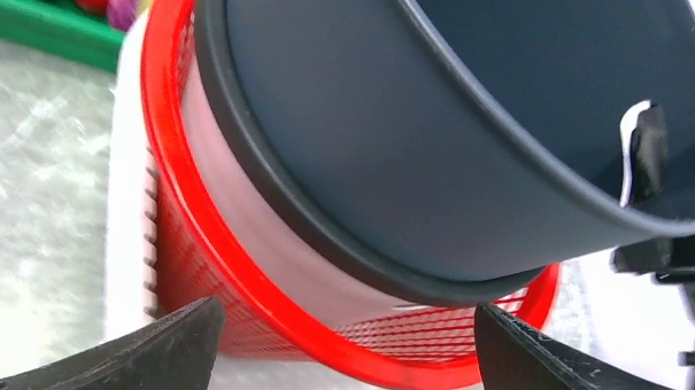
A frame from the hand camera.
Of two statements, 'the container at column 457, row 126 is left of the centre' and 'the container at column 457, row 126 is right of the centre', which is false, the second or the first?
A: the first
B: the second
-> A
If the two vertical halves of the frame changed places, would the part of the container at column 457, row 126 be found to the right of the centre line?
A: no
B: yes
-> A
